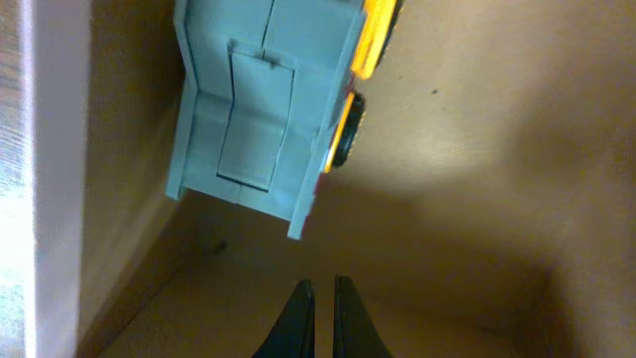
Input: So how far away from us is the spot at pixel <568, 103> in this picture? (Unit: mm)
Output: Approx. 146 mm.
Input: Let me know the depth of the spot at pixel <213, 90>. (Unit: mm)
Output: Approx. 92 mm.
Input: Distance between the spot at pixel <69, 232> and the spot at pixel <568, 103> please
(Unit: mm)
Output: Approx. 198 mm.
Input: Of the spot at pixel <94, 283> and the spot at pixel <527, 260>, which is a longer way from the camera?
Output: The spot at pixel <527, 260>.
